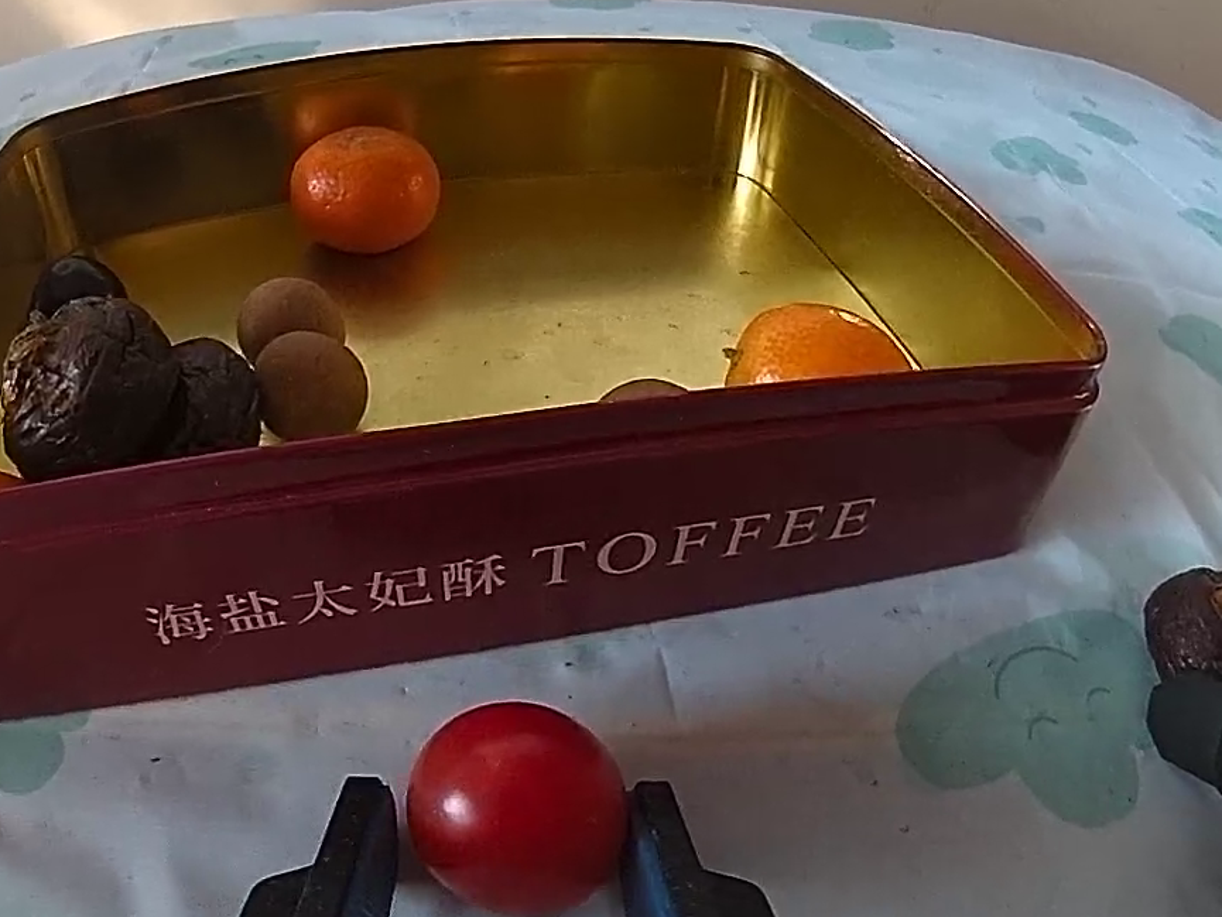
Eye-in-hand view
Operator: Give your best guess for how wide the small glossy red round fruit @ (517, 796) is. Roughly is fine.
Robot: 28 mm
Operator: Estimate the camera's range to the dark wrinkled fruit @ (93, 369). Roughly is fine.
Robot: 131 mm
